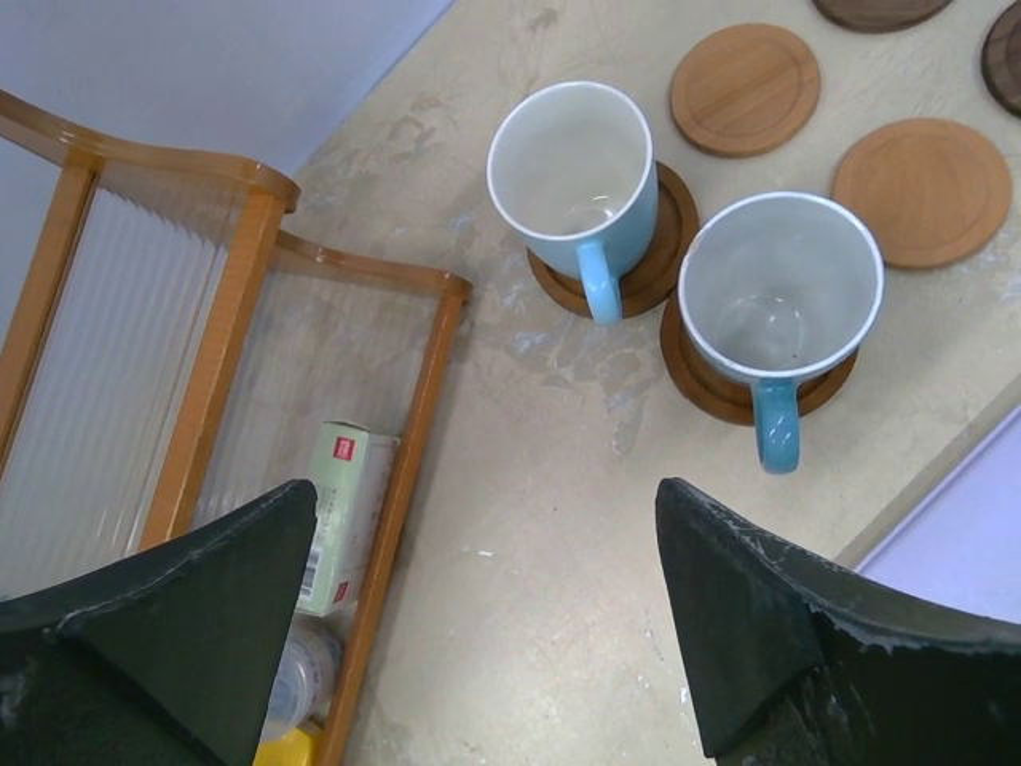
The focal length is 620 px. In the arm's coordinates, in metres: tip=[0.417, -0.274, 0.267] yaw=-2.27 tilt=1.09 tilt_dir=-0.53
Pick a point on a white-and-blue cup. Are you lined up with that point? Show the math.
White-and-blue cup: at (782, 275)
Going straight down, the gripper lands at: (622, 517)
Error right in the image ≈ 0.097 m
Error up in the image ≈ 0.124 m
Image right, in the arm's axes = (cos(yaw), sin(yaw)) = (cos(-2.27), sin(-2.27)) = (-0.644, -0.765)
Image up, in the arm's axes = (-sin(yaw), cos(yaw)) = (0.765, -0.644)
Move = error right × image right + error up × image up = 0.097 × (-0.644, -0.765) + 0.124 × (0.765, -0.644) = (0.032, -0.154) m
Goal = tip + move = (0.417, -0.274) + (0.032, -0.154) = (0.449, -0.428) m
Length of the move = √(0.032² + (-0.154)²) = 0.157 m
Lined up (within 0.02 m)? 0.157 ≥ 0.02, so no
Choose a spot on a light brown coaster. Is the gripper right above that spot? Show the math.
Light brown coaster: at (927, 182)
Going straight down, the gripper lands at: (622, 517)
Error right in the image ≈ 0.183 m
Error up in the image ≈ 0.184 m
Image right, in the arm's axes = (cos(yaw), sin(yaw)) = (cos(-2.27), sin(-2.27)) = (-0.644, -0.765)
Image up, in the arm's axes = (-sin(yaw), cos(yaw)) = (0.765, -0.644)
Move = error right × image right + error up × image up = 0.183 × (-0.644, -0.765) + 0.184 × (0.765, -0.644) = (0.023, -0.258) m
Goal = tip + move = (0.417, -0.274) + (0.023, -0.258) = (0.440, -0.532) m
Length of the move = √(0.023² + (-0.258)²) = 0.259 m
Lined up (within 0.02 m)? 0.259 ≥ 0.02, so no
